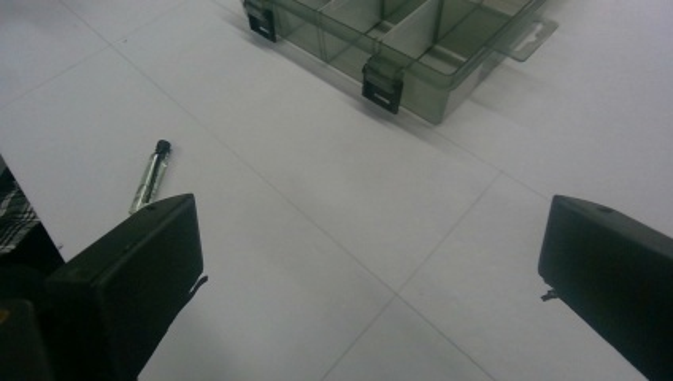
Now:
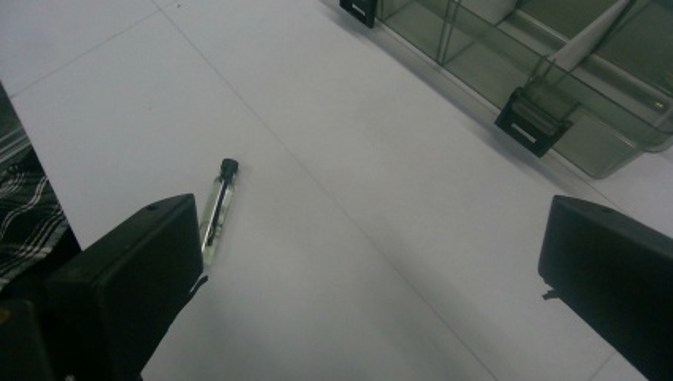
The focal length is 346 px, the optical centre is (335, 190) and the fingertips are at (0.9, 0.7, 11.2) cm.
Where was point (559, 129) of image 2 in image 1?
[395, 87]
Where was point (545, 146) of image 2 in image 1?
[395, 104]
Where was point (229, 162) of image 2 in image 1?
[162, 142]
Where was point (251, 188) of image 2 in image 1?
[181, 162]
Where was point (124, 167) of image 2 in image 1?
[79, 158]
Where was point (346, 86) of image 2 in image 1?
[256, 84]
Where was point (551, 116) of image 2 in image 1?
[387, 78]
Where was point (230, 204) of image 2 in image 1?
[164, 173]
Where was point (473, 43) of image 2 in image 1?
[349, 46]
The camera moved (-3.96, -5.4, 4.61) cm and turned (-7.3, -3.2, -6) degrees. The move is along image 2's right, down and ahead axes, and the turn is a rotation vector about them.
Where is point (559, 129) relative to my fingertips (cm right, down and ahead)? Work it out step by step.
Match in image 1: (395, 87)
Lens distortion: small
Without the rotation = (395, 87) rotated by (7.3, 3.2, 6) degrees = (432, 44)
Disparity in x = 432 − 559 = -127 px
Pixels from centre = 432 − 335 = 97 px
Depth = (focal length × move right − pixels from centre × move ahead) ÷ disparity = (346 × (-3.96) − 97 × 4.61) ÷ (-127) = (-1370.16 − 447.17) ÷ (-127) = -1817.33 ÷ (-127) = 14.3 cm
Right of the camera = (x − centre x) × depth ÷ focal length = (559 − 335) × 14.3 ÷ 346 = 9.3 cm
Down from the camera = (y − centre y) × depth ÷ focal length = (129 − 190) × 14.3 ÷ 346 = -2.5 cm
Offset = (right, down, depth) − fingertips = (9.3, -2.5, 14.3) − (0.9, 0.7, 11.2) = (8.4, -3.2, 3.1) cm
Between the fingers? no
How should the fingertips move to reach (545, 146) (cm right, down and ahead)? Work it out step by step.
Match in image 1: (395, 104)
Lens distortion: small
Without the rotation = (395, 104) rotated by (7.3, 3.2, 6) degrees = (430, 62)
Disparity in x = 430 − 545 = -115 px
Pixels from centre = 430 − 335 = 95 px
Depth = (focal length × move right − pixels from centre × move ahead) ÷ disparity = (346 × (-3.96) − 95 × 4.61) ÷ (-115) = (-1370.16 − 437.95) ÷ (-115) = -1808.11 ÷ (-115) = 15.7 cm
Right of the camera = (x − centre x) × depth ÷ focal length = (545 − 335) × 15.7 ÷ 346 = 9.5 cm
Down from the camera = (y − centre y) × depth ÷ focal length = (146 − 190) × 15.7 ÷ 346 = -2.0 cm
Offset = (right, down, depth) − fingertips = (9.5, -2.0, 15.7) − (0.9, 0.7, 11.2) = (8.6, -2.7, 4.5) cm
Between the fingers? no
